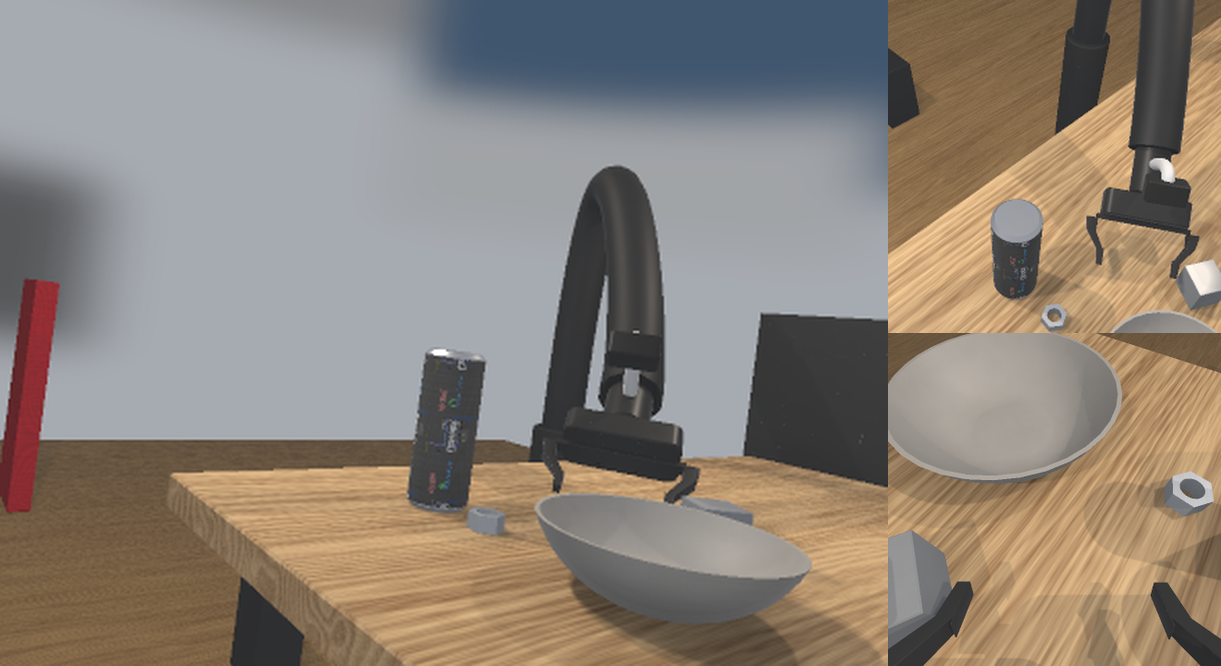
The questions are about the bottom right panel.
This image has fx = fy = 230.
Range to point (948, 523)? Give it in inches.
roughly 6.1 in
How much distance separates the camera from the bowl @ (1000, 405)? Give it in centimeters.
roughly 21.0 cm
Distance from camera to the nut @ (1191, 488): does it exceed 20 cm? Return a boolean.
false
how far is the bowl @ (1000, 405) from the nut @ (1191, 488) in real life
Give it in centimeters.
roughly 17.4 cm
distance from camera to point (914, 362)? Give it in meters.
roughly 0.176 m
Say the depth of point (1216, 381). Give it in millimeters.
roughly 235 mm
